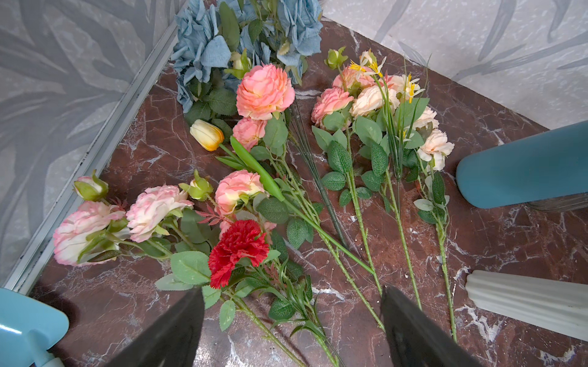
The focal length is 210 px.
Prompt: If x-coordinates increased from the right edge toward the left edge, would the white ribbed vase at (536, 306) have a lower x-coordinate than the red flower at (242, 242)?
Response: yes

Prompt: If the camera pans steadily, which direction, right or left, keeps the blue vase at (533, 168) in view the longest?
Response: right

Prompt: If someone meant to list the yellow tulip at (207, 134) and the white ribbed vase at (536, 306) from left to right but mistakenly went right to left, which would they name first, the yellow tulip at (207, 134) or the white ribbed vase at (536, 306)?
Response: the white ribbed vase

